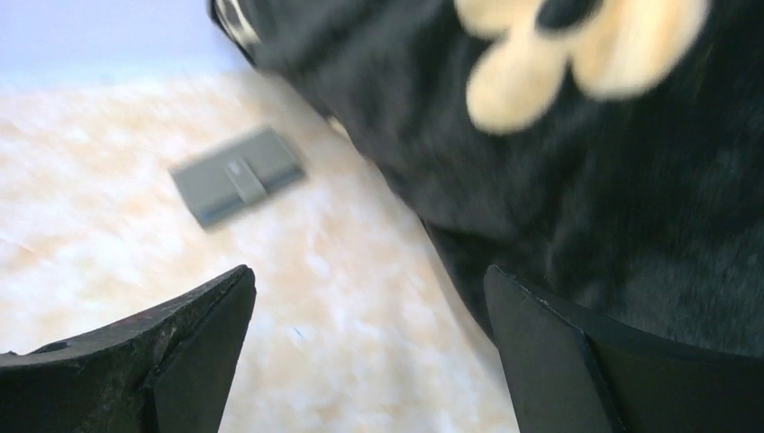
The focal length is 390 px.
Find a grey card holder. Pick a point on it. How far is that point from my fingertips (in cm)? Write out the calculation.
Where the fingertips would meet: at (371, 273), depth ≈ 14.9 cm
Grey card holder: at (229, 179), depth ≈ 34.9 cm
Forward = object depth − fingertip depth = 34.9 − 14.9 = 20.0 cm
Right of the fingertips ≈ -13.4 cm
Down from the fingertips ≈ -5.6 cm
Distance = √(forward² + right² + down²) = √(20.0² + (-13.4)² + (-5.6)²) = 24.7 cm
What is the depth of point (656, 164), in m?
0.146
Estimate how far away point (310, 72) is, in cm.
28.6
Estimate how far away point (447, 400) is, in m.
0.254
